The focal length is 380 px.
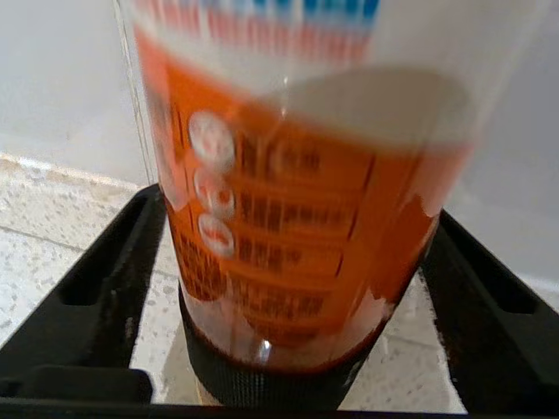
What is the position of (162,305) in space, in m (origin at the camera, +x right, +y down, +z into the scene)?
(-0.055, 0.045, 0.175)

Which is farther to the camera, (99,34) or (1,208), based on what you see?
(1,208)

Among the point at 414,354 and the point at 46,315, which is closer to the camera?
the point at 46,315

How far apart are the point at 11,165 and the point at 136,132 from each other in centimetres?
8.8

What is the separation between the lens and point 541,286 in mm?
174

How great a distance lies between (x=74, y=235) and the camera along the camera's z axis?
0.672 ft

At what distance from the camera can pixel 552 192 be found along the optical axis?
159 millimetres

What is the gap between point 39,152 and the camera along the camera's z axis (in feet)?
0.644

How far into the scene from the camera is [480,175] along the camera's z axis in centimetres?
16.2

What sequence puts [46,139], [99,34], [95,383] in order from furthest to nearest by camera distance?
1. [46,139]
2. [99,34]
3. [95,383]

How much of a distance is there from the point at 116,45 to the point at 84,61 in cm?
1.9

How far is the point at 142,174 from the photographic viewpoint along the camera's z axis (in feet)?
0.618

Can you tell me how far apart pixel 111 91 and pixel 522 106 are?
6.39 inches

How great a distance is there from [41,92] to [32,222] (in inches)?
3.07

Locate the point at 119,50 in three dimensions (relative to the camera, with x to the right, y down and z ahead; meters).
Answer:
(-0.066, -0.066, 0.152)

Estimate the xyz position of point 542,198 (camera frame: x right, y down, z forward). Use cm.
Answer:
(10.7, -0.4, 16.2)

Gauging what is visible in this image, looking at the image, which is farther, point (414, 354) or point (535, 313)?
point (414, 354)

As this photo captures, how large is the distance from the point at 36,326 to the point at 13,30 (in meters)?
0.159

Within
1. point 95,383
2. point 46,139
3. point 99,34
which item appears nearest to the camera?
point 95,383

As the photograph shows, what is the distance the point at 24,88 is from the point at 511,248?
0.236m

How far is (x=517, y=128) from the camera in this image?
14.6 cm

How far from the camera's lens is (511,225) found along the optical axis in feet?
0.556

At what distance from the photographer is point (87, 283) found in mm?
70
